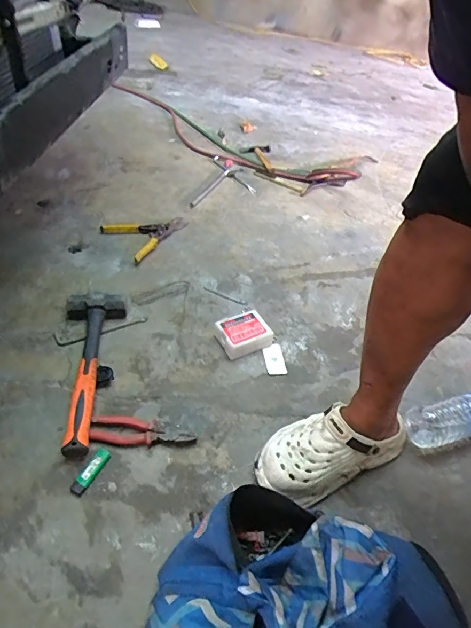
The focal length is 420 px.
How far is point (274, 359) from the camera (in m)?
0.910
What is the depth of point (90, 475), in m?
0.701
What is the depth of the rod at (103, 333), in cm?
92.5
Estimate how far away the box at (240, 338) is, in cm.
93.1
